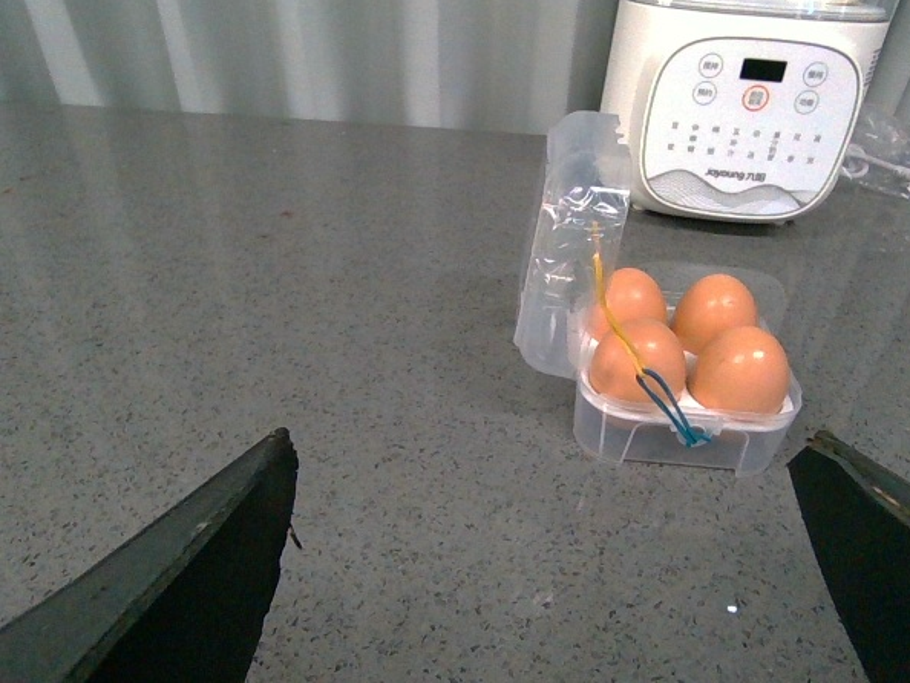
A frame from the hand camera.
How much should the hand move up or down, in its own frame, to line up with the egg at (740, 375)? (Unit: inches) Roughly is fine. down: 3 inches
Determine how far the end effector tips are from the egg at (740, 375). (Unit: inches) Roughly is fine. 8 inches
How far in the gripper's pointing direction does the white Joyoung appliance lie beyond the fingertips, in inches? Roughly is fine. 16 inches
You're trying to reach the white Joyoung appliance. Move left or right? right
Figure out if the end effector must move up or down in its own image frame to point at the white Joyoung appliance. up
